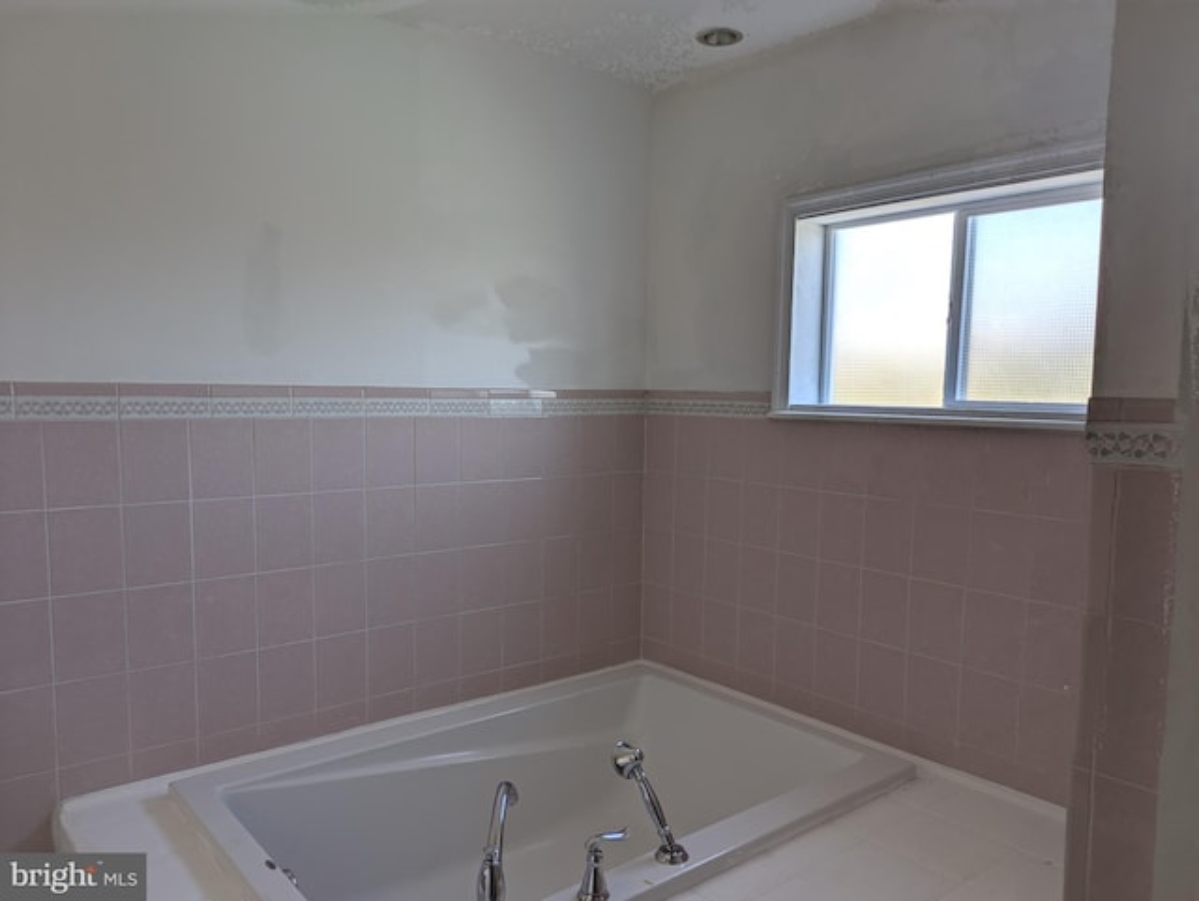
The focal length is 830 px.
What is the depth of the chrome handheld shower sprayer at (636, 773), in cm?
181.7
